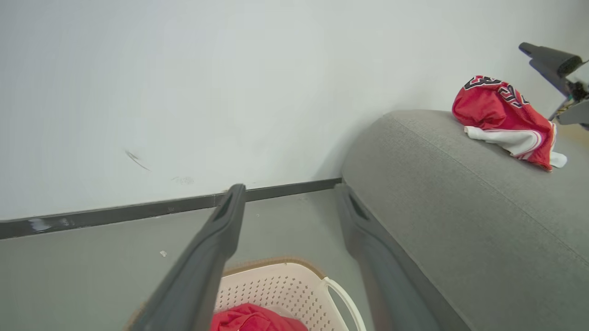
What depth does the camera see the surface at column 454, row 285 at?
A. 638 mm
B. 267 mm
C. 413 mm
C.
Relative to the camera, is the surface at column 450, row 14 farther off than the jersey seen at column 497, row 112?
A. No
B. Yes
B.
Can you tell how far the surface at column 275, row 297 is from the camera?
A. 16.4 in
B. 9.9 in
A.
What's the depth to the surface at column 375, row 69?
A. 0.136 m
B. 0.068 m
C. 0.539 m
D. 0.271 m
C.
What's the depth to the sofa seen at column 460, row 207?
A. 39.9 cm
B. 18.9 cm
A.
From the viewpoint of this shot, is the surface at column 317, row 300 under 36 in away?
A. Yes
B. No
A.
